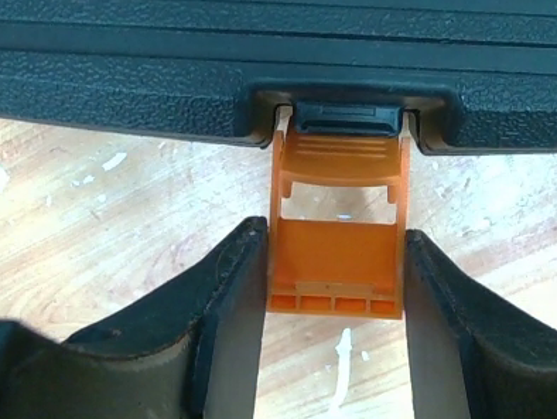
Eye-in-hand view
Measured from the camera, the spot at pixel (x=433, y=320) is 9 centimeters away.
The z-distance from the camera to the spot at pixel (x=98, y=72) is 12 centimeters.
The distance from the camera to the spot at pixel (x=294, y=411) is 20 centimeters.
